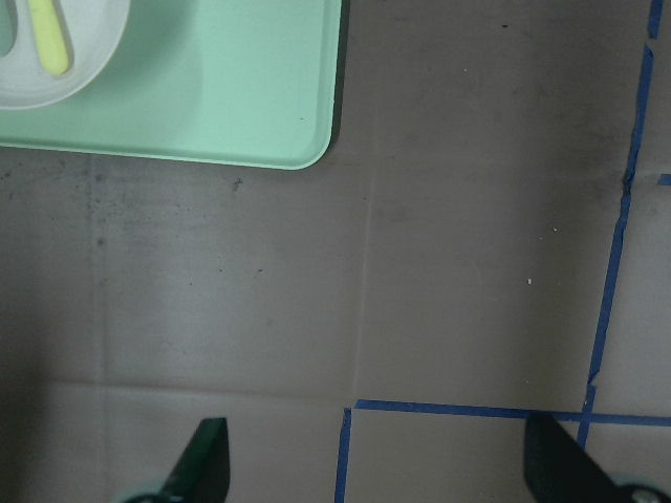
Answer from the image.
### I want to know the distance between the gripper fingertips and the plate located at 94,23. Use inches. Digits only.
16.4

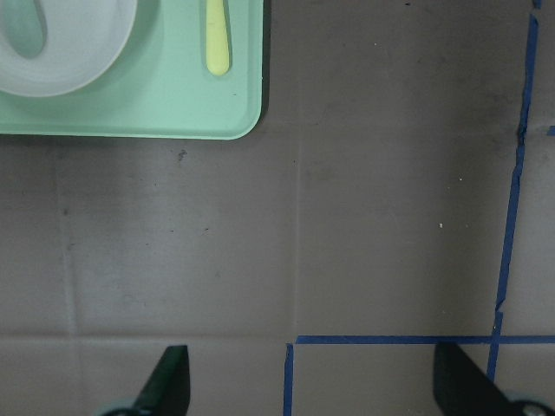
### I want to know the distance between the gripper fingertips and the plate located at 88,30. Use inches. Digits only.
15.0

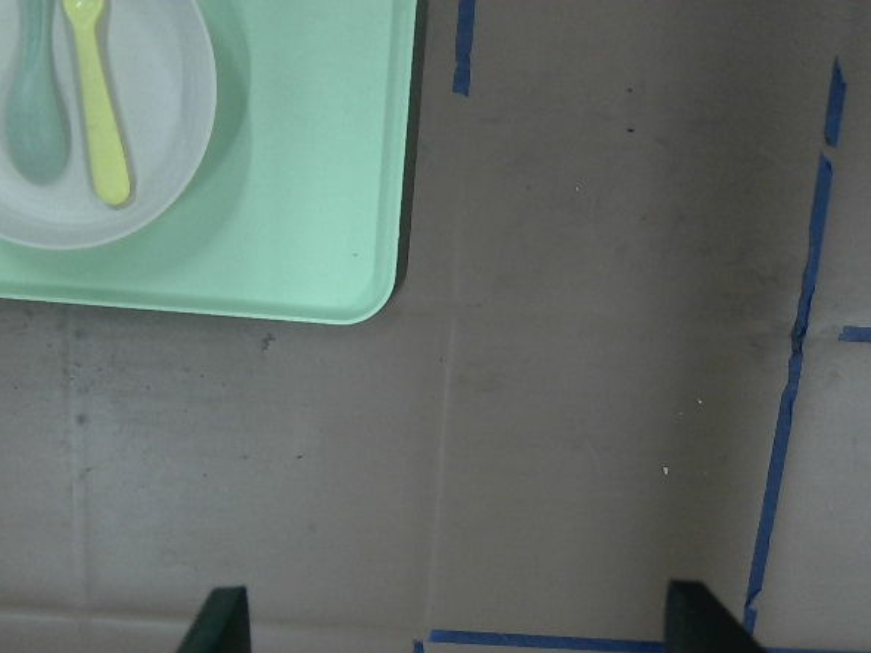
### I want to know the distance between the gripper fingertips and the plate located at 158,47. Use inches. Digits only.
15.4

